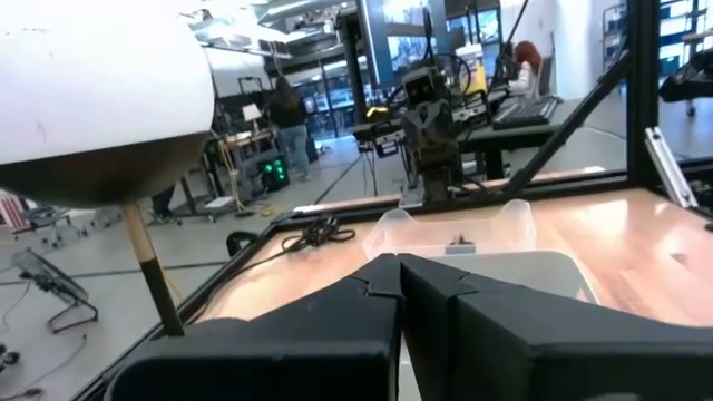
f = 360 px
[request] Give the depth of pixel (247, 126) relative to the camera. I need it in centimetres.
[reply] 457.0 centimetres.
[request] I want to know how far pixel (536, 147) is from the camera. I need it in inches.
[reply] 42.1 inches.
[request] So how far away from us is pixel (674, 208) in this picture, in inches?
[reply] 21.6 inches.
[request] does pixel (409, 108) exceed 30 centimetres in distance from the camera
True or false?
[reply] True.
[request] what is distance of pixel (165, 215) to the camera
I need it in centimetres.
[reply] 429.1 centimetres.
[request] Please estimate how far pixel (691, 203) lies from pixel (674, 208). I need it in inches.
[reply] 1.1 inches.
